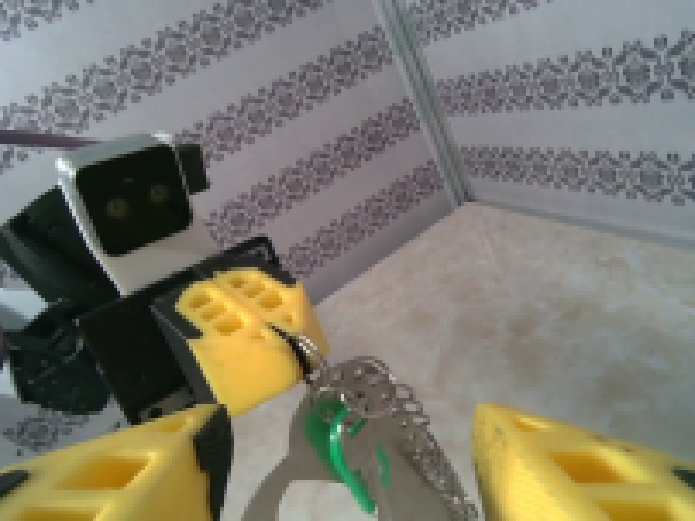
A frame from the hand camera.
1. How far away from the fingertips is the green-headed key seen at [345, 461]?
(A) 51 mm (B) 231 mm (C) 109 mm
(A) 51 mm
